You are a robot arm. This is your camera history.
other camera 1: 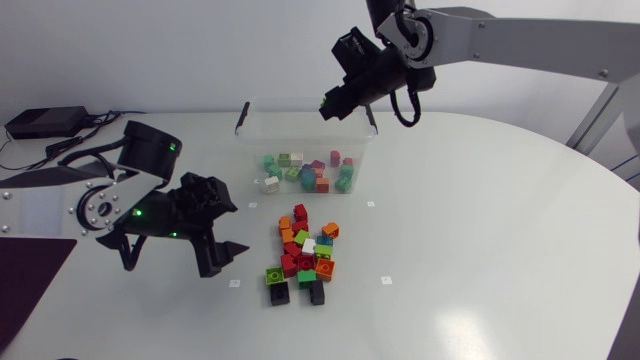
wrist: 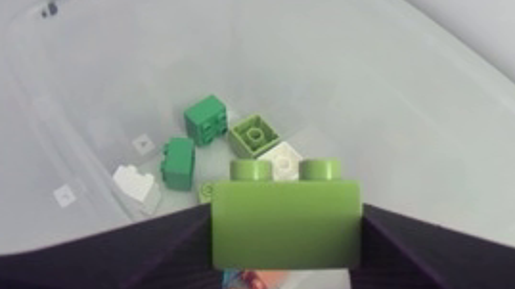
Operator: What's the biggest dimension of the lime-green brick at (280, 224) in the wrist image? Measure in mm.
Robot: 32 millimetres
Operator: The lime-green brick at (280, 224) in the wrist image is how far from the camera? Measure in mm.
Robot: 91 millimetres
